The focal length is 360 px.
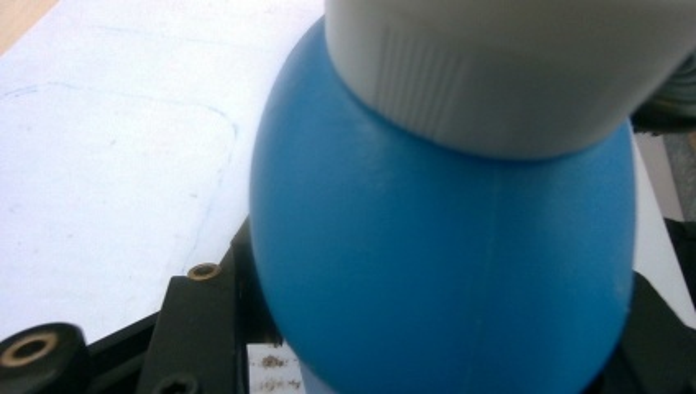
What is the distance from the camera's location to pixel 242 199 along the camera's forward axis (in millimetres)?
228

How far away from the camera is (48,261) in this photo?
0.652 ft

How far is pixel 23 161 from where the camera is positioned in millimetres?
231

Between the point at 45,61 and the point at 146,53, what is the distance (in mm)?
75

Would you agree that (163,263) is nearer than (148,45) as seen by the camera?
Yes

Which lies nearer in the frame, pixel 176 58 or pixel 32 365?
pixel 32 365

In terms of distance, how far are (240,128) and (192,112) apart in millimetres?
40

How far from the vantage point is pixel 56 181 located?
0.225 metres

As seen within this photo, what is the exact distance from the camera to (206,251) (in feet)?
0.684

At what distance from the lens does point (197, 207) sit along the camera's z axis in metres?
0.223

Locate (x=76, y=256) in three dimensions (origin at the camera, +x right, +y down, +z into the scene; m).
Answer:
(-0.155, 0.034, 0.201)

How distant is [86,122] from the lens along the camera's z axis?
251mm

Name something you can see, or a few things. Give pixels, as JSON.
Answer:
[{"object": "blue bottle", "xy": [444, 247]}]

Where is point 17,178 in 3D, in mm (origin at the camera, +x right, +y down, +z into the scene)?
(-210, -12, 224)

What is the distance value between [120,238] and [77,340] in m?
0.167

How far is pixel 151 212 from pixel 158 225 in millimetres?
11

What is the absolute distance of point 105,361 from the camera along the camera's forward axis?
0.071m

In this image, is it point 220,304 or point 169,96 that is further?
point 169,96
